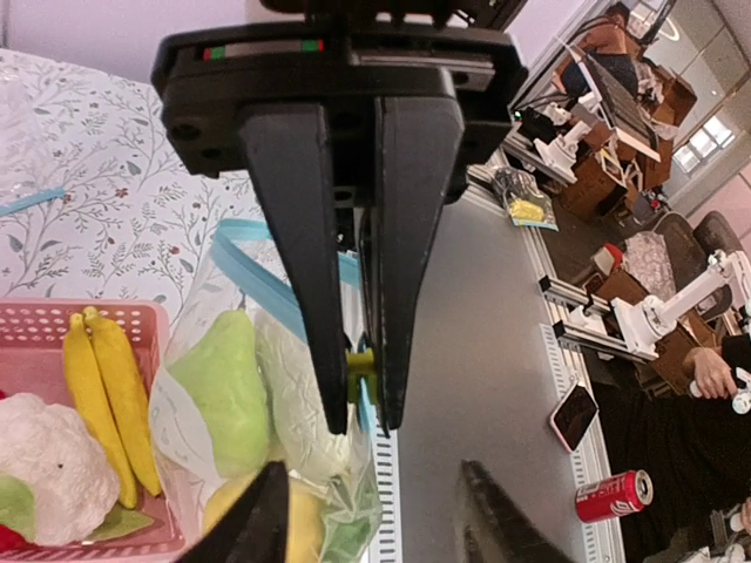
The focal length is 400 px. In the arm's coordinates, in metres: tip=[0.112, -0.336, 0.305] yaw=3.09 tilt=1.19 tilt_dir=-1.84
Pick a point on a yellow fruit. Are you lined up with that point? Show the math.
Yellow fruit: at (82, 370)
Spot straight below the gripper: (214, 518)
Gap right in the image ~ -0.142 m
Gap up in the image ~ 0.091 m
Image right, in the arm's axes = (cos(yaw), sin(yaw)) = (cos(3.09), sin(3.09)) = (-0.999, 0.052)
Image up, in the arm's axes = (-sin(yaw), cos(yaw)) = (-0.052, -0.999)
Move = gap right * image right + gap up * image up = -0.142 * (-0.999, 0.052) + 0.091 * (-0.052, -0.999) = (0.137, -0.098) m
Target = tip + move = (0.112, -0.336) + (0.137, -0.098) = (0.249, -0.434) m
Length of the move = sqrt(0.137**2 + (-0.098)**2) = 0.168 m
Lined up (within 0.02 m)? 0.168 >= 0.02, so no
